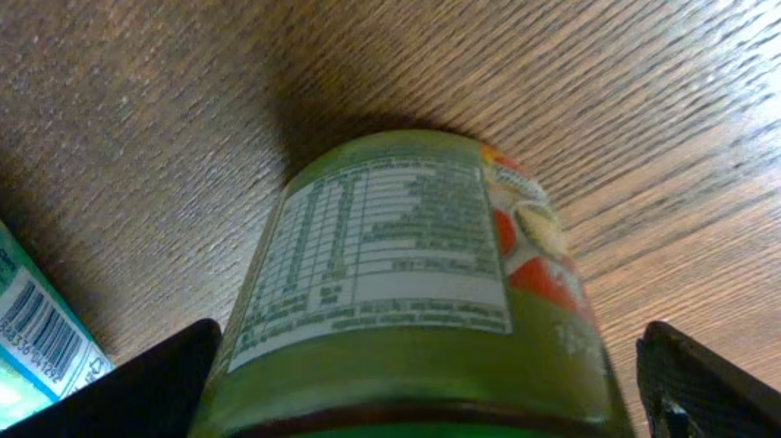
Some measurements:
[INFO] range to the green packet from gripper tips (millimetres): 95
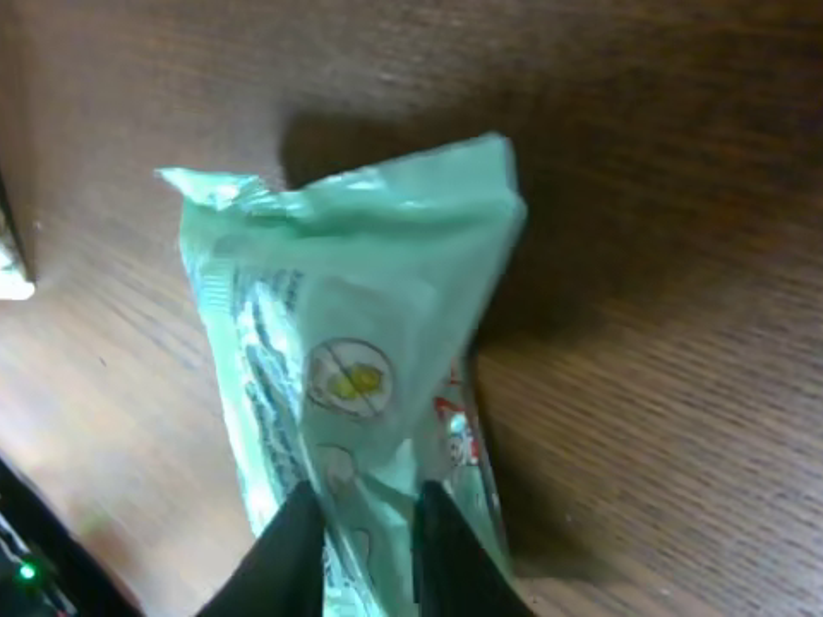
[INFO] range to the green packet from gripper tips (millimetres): 41
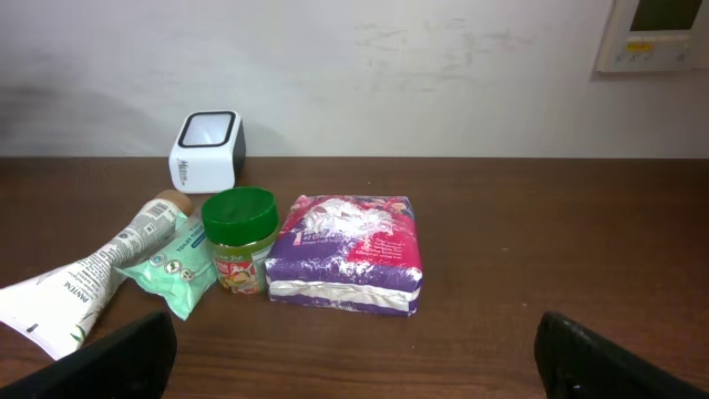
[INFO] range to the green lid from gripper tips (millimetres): 237
